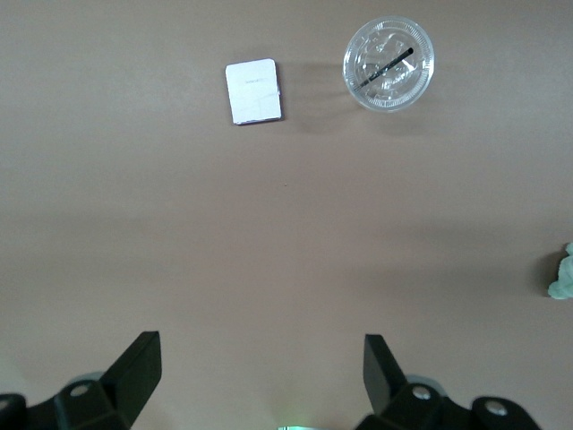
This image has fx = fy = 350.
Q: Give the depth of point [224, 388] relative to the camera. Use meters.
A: Approx. 0.650 m.
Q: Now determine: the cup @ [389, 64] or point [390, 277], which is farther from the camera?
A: Point [390, 277].
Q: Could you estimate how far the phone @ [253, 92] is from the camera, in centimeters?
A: Approx. 51.5 cm.
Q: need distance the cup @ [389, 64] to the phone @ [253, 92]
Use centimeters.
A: Approx. 21.7 cm.
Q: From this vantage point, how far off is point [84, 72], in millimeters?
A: Approx. 536 mm.
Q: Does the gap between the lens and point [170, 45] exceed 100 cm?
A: No.
